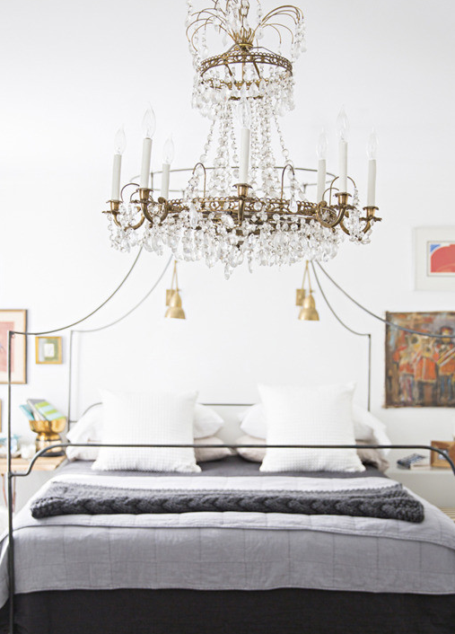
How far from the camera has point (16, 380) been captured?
16.1 feet

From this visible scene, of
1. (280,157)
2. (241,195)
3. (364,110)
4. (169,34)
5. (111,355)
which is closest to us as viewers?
(241,195)

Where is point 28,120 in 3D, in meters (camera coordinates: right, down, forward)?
(-0.99, -0.97, 3.58)

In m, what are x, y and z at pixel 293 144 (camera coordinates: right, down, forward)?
(0.36, -0.94, 3.92)

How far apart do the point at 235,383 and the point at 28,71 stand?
267 centimetres

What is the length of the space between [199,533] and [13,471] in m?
1.93

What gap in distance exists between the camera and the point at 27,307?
16.2 ft

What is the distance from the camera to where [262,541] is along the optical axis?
2.86m

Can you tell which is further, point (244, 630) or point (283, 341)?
point (283, 341)

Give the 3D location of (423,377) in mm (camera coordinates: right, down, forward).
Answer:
(1350, 419, 4939)

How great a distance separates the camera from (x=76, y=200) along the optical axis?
16.3ft

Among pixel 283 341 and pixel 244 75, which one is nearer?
pixel 244 75

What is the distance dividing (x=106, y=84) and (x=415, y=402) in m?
3.06

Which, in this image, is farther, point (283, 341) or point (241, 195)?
point (283, 341)

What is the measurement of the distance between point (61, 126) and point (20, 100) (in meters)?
0.45

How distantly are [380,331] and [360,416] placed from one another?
694 millimetres

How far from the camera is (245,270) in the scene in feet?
16.3

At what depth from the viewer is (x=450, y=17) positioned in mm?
2323

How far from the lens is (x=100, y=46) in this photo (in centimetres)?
261

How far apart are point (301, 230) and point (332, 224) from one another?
0.10 m

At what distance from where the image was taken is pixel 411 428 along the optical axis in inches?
195

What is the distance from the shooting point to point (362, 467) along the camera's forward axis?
13.5 feet

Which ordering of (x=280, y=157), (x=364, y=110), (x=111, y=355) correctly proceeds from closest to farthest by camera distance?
1. (x=364, y=110)
2. (x=280, y=157)
3. (x=111, y=355)
